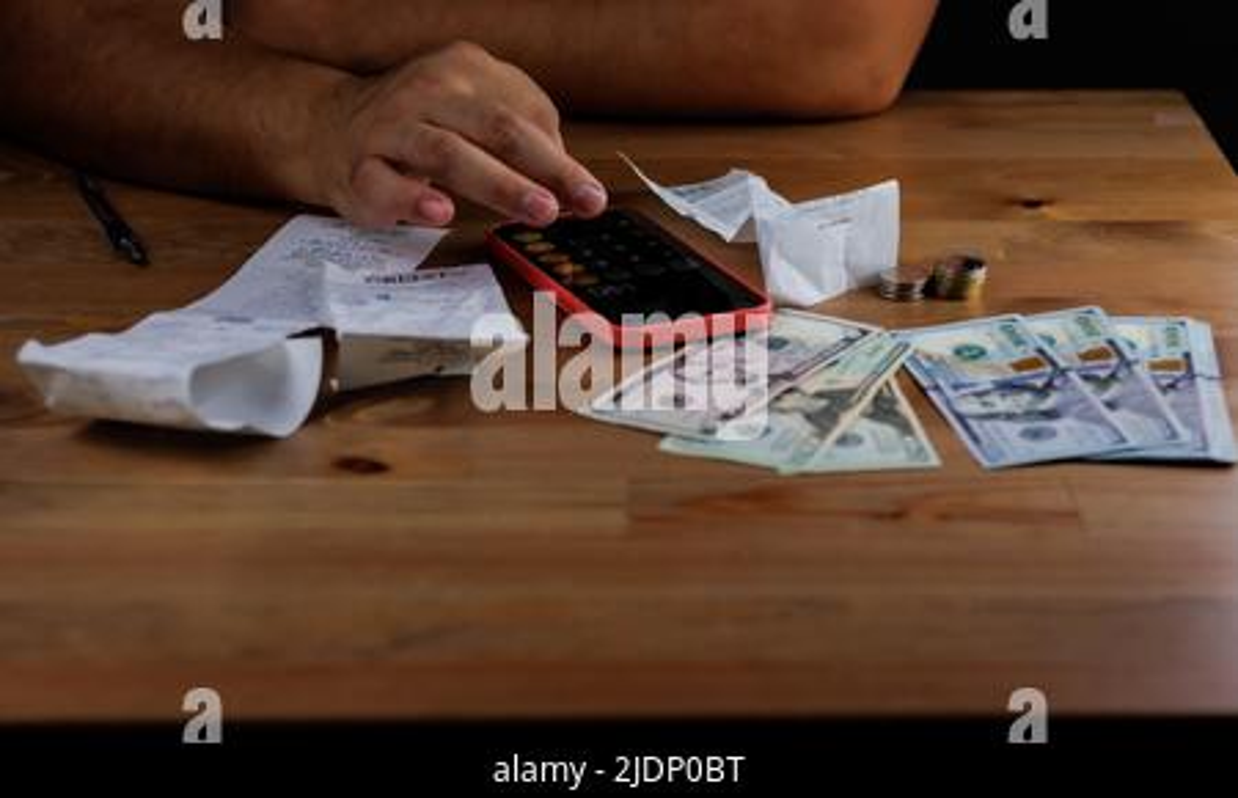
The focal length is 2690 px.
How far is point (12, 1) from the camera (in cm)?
165.9
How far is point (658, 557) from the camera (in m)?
1.112
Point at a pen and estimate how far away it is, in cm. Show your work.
Pixel: (111, 221)
Opposite edges: (78, 174), (144, 265)
Apparent span = sqrt((144 - 78)**2 + (265 - 174)**2) = 112 px
Physical span ~ 6.0 cm
Distance = focal length * physical span / apparent span = 2690 * 6.0 / 112 = 144.1 cm
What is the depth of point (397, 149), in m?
1.416
